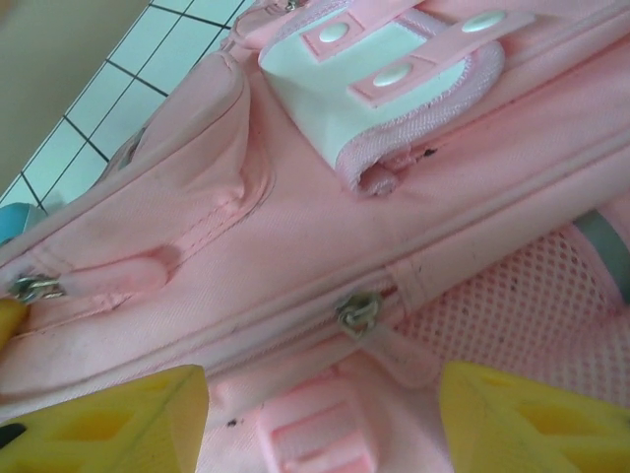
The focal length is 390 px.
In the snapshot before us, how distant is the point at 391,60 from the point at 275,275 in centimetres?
8.8

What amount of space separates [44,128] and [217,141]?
0.581 meters

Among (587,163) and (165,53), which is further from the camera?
(165,53)

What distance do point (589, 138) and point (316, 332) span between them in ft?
0.325

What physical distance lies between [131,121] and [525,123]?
1.469 ft

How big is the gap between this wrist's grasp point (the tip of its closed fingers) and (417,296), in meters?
0.040

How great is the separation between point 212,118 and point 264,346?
0.239ft

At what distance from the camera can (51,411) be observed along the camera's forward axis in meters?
0.069

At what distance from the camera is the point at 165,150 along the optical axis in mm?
116

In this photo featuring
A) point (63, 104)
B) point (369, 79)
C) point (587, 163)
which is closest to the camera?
point (587, 163)

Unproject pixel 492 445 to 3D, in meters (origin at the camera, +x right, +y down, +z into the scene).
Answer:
(0.031, 0.036, 0.067)

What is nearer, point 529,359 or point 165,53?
point 529,359

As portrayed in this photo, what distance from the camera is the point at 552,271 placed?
122mm

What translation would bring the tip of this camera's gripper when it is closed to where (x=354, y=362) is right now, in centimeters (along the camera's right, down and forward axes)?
(1.1, 0.5, 3.4)

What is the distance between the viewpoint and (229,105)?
0.127m

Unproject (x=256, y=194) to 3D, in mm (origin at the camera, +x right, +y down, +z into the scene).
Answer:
(-20, -16, 133)

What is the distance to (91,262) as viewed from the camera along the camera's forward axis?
123 millimetres

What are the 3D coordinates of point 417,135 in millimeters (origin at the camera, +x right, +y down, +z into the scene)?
(30, -31, 113)

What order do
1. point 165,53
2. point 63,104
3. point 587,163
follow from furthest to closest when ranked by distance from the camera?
point 63,104, point 165,53, point 587,163

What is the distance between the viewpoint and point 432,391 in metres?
0.123

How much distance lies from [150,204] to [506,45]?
12.0cm

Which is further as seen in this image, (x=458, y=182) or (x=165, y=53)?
(x=165, y=53)

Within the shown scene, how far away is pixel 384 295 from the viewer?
0.376 feet

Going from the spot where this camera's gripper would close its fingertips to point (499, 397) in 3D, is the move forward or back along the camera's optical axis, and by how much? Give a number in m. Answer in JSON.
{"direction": "back", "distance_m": 0.022}

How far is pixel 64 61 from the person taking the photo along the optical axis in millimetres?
570

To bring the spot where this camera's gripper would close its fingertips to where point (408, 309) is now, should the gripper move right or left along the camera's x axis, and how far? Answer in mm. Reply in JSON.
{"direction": "right", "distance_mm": 26}

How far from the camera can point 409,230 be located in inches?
4.57
